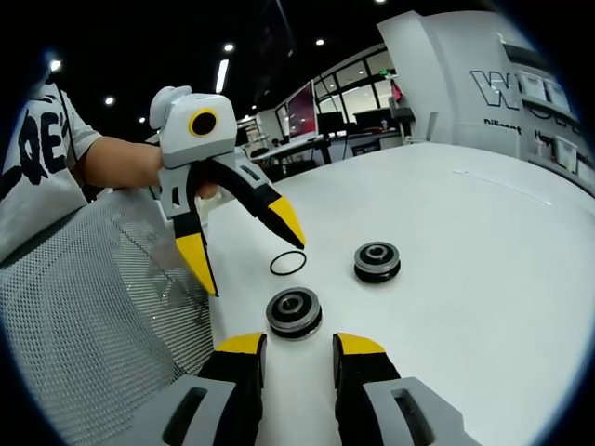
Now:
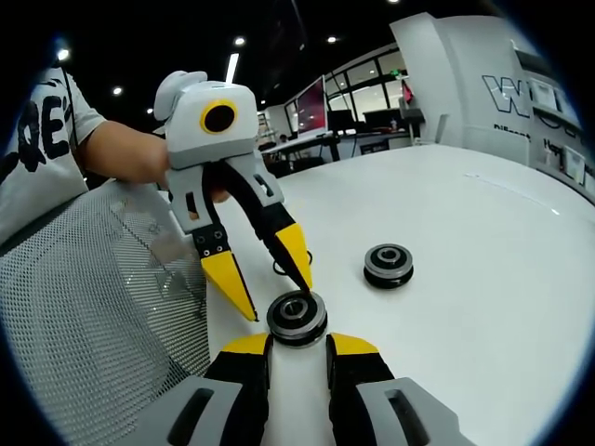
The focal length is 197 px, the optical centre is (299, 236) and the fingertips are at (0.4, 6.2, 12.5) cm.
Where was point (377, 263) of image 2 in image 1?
[366, 260]
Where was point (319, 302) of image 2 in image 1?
[313, 297]
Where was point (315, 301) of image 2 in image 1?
[310, 296]
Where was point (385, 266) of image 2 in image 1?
[373, 262]
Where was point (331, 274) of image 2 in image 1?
[324, 272]
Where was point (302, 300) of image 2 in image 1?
[298, 296]
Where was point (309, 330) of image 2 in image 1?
[305, 323]
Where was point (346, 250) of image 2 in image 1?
[338, 249]
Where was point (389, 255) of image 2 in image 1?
[376, 251]
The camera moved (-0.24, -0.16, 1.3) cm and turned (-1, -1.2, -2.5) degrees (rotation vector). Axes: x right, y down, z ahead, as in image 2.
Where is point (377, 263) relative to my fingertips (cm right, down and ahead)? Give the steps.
In image 1: (366, 260)
Lens distortion: small
Without the rotation = (366, 260) rotated by (1, 1.2, 2.5) degrees = (369, 260)
Disparity in x = 369 − 377 = -8 px, too small to triangulate
Depth ≈ 14.9 cm
Right of the camera ≈ 6.3 cm
Down from the camera ≈ 2.2 cm
From the fingertips = (right, down, depth) − fingertips = (6.3, 2.2, 14.9) − (0.4, 6.2, 12.5) = (5.9, -4.0, 2.4) cm
Would the fingertips close on that exact spot? no
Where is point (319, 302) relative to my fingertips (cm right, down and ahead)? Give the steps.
In image 1: (313, 297)
Lens distortion: small
Without the rotation = (313, 297) rotated by (1, 1.2, 2.5) degrees = (314, 294)
Disparity in y = 294 − 302 = -8 px, too small to triangulate
Depth ≈ 13.1 cm
Right of the camera ≈ 1.4 cm
Down from the camera ≈ 4.6 cm
From the fingertips = (right, down, depth) − fingertips = (1.4, 4.6, 13.1) − (0.4, 6.2, 12.5) = (1.0, -1.6, 0.6) cm
Would the fingertips close on that exact spot? maybe
